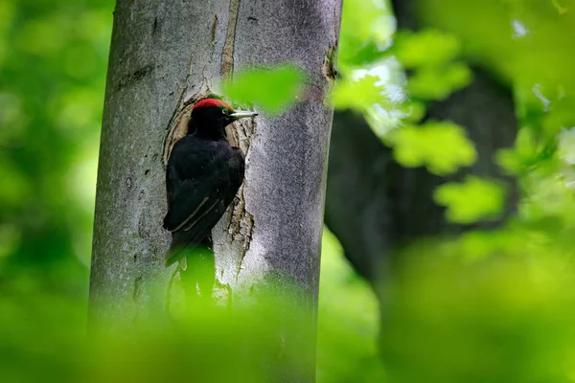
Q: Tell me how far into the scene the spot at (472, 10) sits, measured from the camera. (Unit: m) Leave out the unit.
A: 1.69
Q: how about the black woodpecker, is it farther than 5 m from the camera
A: No
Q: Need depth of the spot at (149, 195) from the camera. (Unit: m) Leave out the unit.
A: 2.18
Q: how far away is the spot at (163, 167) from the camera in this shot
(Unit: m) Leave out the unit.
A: 2.20
